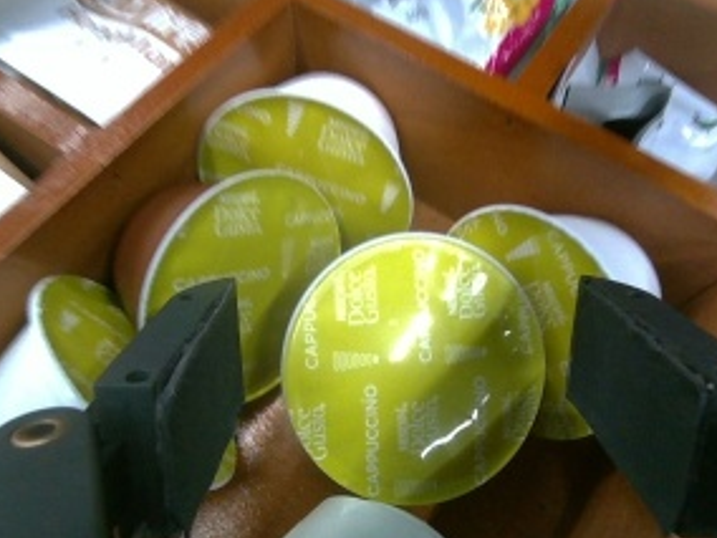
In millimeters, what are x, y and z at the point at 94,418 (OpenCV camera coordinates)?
(-30, 17, 61)

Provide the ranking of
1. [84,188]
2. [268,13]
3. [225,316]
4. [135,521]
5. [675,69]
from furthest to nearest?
1. [675,69]
2. [268,13]
3. [84,188]
4. [225,316]
5. [135,521]

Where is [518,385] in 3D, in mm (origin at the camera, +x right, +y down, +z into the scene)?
(31, 23, 107)

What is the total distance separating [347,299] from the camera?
0.106m

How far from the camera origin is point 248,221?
110 millimetres

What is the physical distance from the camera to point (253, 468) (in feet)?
0.415

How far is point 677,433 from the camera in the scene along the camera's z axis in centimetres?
6.6

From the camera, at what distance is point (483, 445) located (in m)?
0.106

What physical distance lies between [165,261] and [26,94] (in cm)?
5.1

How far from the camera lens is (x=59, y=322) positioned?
0.098m

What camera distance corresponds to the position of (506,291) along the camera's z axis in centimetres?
10.8

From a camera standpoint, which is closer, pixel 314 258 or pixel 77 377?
pixel 77 377

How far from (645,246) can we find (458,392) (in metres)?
0.060

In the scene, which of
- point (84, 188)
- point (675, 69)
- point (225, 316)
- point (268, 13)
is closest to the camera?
point (225, 316)

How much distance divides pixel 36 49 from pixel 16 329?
69mm

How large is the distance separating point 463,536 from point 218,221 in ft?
0.295

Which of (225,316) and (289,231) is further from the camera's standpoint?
(289,231)

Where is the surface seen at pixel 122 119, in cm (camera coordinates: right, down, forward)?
(-4.9, -3.1, 11.4)

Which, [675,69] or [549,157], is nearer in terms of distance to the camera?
[549,157]

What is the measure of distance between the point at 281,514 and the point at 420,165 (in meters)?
0.094

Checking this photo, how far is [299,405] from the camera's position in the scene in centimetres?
10.4

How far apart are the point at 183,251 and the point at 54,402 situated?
34mm

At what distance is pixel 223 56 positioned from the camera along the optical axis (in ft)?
0.410
